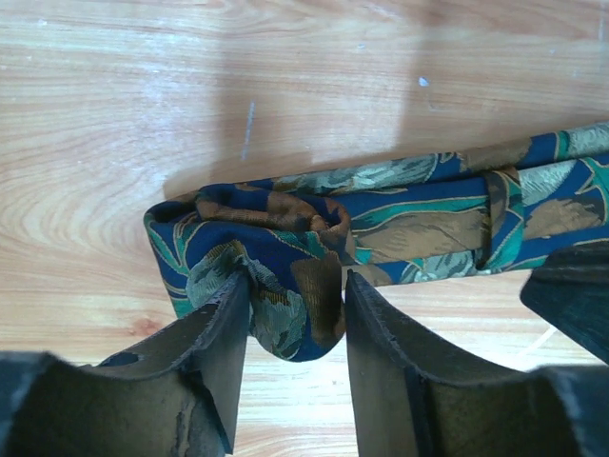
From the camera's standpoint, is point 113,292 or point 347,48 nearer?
point 347,48

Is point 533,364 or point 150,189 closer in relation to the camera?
point 150,189

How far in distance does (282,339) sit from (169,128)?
8.9 centimetres

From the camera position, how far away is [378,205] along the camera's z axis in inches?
6.66

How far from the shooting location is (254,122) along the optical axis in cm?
16.0

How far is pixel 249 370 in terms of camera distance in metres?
0.21

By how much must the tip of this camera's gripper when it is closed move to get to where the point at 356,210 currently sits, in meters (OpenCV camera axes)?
(0.024, -0.026, 0.019)

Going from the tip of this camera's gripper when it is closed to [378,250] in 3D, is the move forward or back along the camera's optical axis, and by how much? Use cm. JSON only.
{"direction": "forward", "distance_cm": 2.8}

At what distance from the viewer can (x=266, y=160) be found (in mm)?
166

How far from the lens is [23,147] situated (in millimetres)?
152

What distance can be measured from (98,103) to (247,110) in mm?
54

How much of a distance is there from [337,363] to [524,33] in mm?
172

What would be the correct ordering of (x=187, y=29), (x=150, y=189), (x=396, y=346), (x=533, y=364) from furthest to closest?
1. (x=533, y=364)
2. (x=150, y=189)
3. (x=187, y=29)
4. (x=396, y=346)

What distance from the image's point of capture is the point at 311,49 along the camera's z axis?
0.496 feet

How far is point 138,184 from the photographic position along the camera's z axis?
6.45 inches

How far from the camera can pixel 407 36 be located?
0.15 metres

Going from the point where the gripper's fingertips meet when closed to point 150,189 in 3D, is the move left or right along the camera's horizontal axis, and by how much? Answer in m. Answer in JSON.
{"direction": "left", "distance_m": 0.060}

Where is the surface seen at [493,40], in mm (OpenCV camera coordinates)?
(72, -72, 158)

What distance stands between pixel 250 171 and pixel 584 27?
0.467 feet

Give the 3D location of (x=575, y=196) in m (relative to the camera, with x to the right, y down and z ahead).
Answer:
(0.117, -0.014, 0.177)

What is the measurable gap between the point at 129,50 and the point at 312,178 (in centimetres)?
8.1

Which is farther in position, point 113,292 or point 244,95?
point 113,292

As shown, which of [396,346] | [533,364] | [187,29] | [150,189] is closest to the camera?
[396,346]

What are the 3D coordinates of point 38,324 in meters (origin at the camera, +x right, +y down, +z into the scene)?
(-0.122, 0.044, 0.185)

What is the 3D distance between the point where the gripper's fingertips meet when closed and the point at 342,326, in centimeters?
2.3

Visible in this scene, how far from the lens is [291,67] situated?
0.15m

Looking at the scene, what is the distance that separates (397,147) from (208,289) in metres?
0.10
